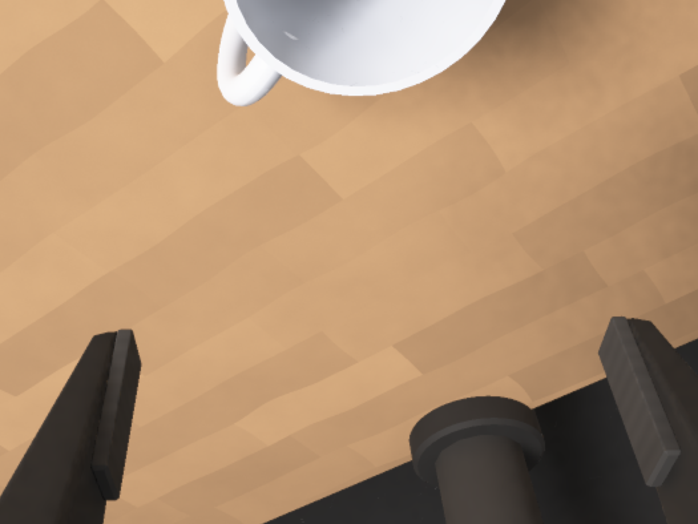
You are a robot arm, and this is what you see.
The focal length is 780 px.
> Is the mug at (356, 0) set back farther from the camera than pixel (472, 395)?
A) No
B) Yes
A) No
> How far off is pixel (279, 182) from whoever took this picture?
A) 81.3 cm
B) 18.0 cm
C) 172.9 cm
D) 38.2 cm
D) 38.2 cm
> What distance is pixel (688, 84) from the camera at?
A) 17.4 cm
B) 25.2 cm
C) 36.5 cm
C) 36.5 cm
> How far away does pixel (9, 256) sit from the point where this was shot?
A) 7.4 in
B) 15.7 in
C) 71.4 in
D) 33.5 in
B) 15.7 in
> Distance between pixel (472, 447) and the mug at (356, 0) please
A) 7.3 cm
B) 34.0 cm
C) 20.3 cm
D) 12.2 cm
B) 34.0 cm
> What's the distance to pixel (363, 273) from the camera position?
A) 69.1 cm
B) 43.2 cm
B) 43.2 cm
